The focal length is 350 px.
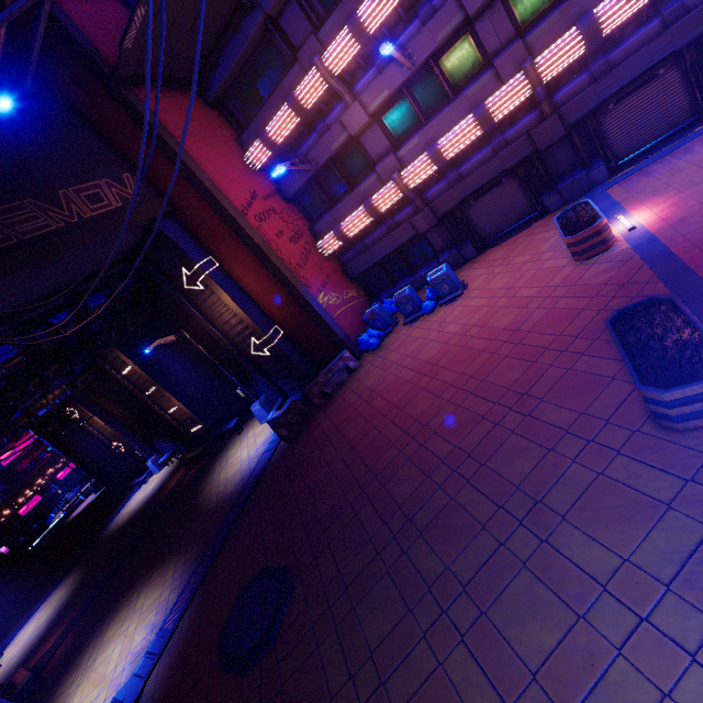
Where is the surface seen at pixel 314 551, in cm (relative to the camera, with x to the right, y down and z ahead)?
(-85, 463, 812)

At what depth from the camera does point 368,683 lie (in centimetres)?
523

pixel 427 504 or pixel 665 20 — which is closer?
pixel 427 504

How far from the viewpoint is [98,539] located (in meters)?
21.9

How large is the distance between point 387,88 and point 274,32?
458 cm

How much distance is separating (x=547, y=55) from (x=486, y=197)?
15.0 ft

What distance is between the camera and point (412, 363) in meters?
11.9

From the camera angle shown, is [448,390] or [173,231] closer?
[448,390]

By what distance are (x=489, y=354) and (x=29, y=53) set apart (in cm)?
1565

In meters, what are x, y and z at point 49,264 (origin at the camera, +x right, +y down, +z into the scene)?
(-8.44, -2.44, 9.84)

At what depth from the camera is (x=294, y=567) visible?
8172mm

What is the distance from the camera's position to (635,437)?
5.32 meters

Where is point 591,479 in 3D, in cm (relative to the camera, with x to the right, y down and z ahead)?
(362, 193, 530)

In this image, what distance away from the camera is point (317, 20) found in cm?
1241

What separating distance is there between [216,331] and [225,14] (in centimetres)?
1149

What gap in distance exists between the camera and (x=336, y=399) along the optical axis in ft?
45.2

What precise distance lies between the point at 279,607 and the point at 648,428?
765cm

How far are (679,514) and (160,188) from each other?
54.2 feet

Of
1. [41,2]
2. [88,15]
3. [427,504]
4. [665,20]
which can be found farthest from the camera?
[88,15]

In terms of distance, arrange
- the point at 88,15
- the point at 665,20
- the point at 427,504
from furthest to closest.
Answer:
the point at 88,15 → the point at 665,20 → the point at 427,504

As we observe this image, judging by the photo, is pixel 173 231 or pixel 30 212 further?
pixel 173 231

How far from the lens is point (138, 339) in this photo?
1894 cm

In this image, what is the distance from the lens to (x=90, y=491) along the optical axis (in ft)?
138
